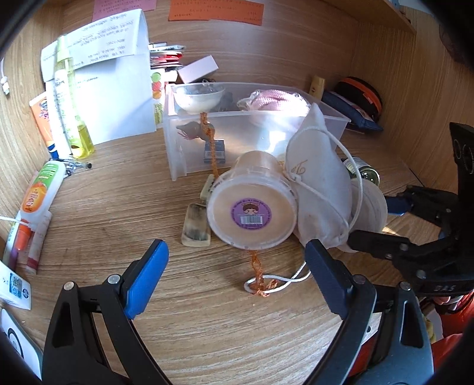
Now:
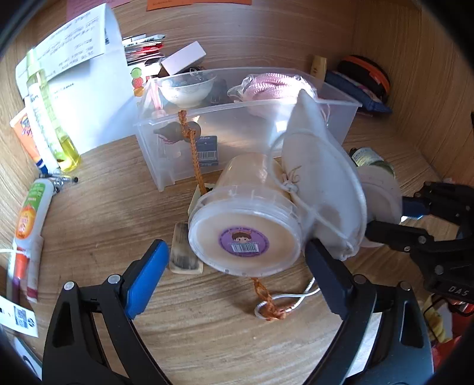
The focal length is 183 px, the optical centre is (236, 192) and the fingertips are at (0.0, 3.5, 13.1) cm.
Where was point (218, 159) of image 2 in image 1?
[225, 158]
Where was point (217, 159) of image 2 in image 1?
[224, 158]
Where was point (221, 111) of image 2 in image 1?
[233, 116]
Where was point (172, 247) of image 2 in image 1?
[185, 222]
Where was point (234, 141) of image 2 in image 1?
[239, 145]
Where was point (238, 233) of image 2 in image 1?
[249, 204]
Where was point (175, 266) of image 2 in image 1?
[187, 237]
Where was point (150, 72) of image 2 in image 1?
[168, 78]
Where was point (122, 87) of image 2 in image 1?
[143, 88]
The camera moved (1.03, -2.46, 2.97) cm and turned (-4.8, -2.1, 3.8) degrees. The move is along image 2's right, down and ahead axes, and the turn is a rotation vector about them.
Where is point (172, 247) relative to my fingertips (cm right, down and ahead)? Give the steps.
Match in image 1: (185, 222)
Lens distortion: small
Without the rotation = (185, 222) rotated by (4.8, 2.1, -3.8) degrees = (194, 209)
Shift in y = 209 - 247 = -38 px
Pixels from centre = 209 - 192 = 17 px
Depth = (focal length · move down - pixels from centre · move ahead) / shift = (183 · (-2.46) - 17 · 2.97) / (-38) = (-450.18 - 50.49) / (-38) = -500.67 / (-38) = 13.2 cm
Right of the camera ≈ -5.0 cm
Down from the camera ≈ 4.3 cm
From the fingertips = (right, down, depth) - fingertips = (-5.0, 4.3, 13.2) - (0.0, 3.5, 13.1) = (-5.0, 0.8, 0.1) cm
Is that point where the fingertips would close? maybe
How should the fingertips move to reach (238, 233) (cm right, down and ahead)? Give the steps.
Match in image 1: (249, 204)
Lens distortion: small
Without the rotation = (249, 204) rotated by (4.8, 2.1, -3.8) degrees = (256, 188)
Shift in y = 188 - 233 = -45 px
Pixels from centre = 188 - 192 = -4 px
Depth = (focal length · move down - pixels from centre · move ahead) / shift = (183 · (-2.46) - (-4) · 2.97) / (-45) = (-450.18 - (-11.88)) / (-45) = -438.3 / (-45) = 9.7 cm
Right of the camera = (x - centre x) · depth / focal length = (238 - 236) · 9.7 / 183 = 0.1 cm
Down from the camera = (y - centre y) · depth / focal length = (233 - 192) · 9.7 / 183 = 2.2 cm
From the fingertips = (right, down, depth) - fingertips = (0.1, 2.2, 9.7) - (0.0, 3.5, 13.1) = (0.1, -1.3, -3.4) cm
Is that point where the fingertips would close? no
